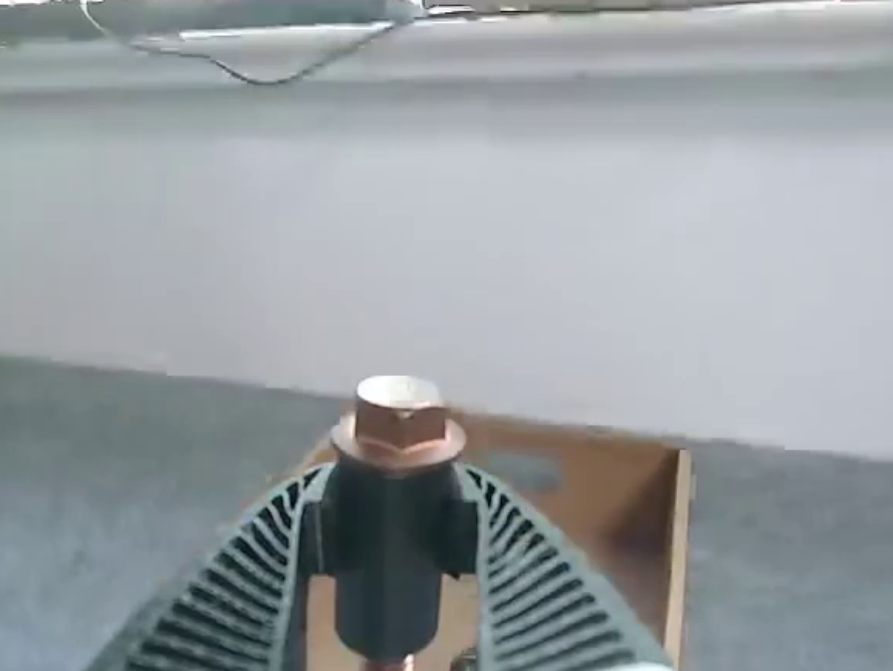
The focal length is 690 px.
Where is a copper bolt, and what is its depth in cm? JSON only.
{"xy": [399, 429], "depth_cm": 11.2}
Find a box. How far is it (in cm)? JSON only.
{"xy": [612, 489], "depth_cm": 37.2}
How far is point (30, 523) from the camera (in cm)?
43.9
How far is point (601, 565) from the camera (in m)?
0.372
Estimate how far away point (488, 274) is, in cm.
48.0
